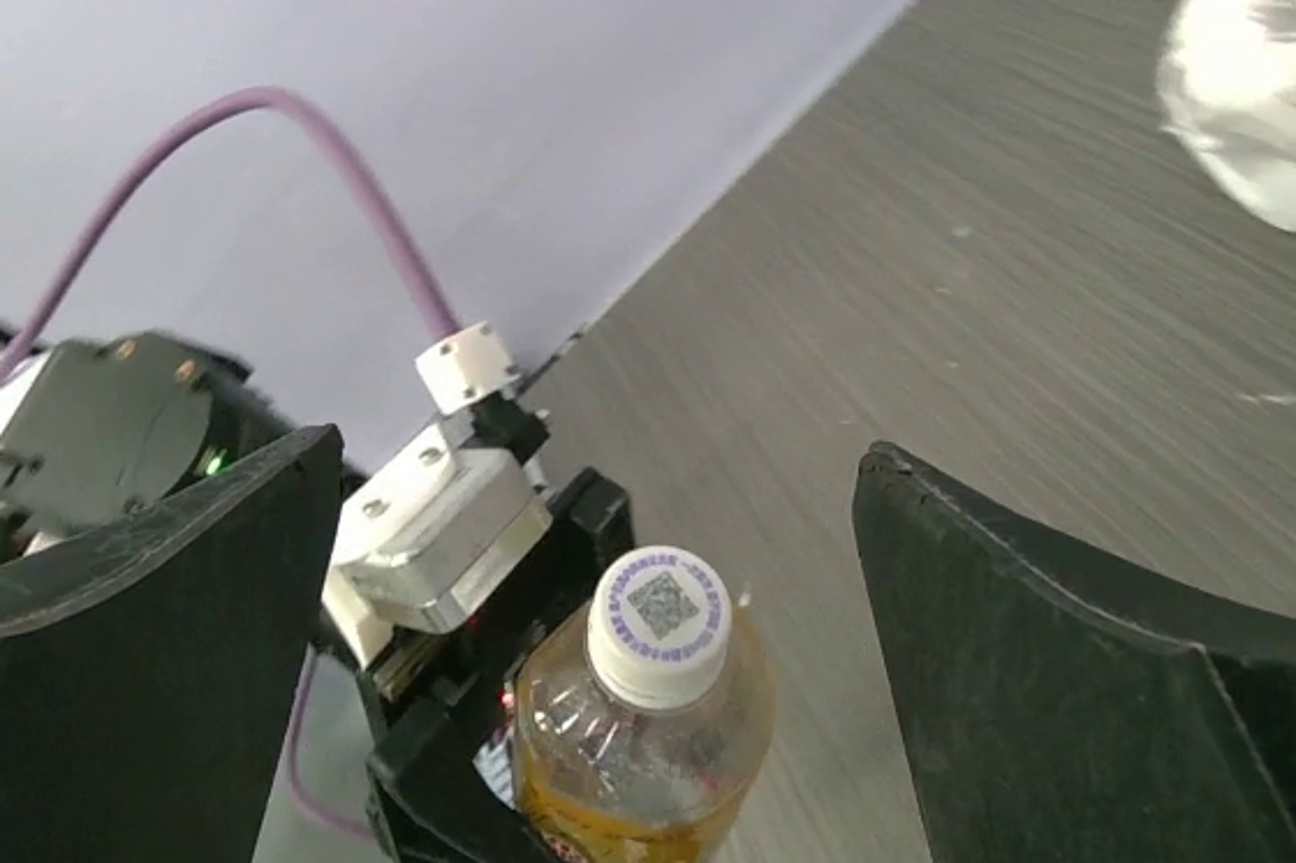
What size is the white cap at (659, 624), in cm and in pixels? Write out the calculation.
True span ≈ 3.5 cm
Opposite edges: (650, 709), (668, 546)
Span in pixels = √((668 - 650)² + (709 - 546)²) = 164 px
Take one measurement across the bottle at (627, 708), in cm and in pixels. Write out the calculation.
True span ≈ 6.3 cm
Opposite edges: (549, 638), (738, 808)
Span in pixels = √((738 - 549)² + (808 - 638)²) = 254 px
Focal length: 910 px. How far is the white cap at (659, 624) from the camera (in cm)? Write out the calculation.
Distance from the camera = focal length · true span / span in pixels = 910 · 3.5 / 164 = 19.4 cm
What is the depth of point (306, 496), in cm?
13.3
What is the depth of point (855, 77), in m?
0.72
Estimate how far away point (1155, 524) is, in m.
0.41
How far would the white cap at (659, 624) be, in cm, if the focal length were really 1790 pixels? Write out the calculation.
Distance from the camera = focal length · true span / span in pixels = 1790 · 3.5 / 164 = 38.2 cm
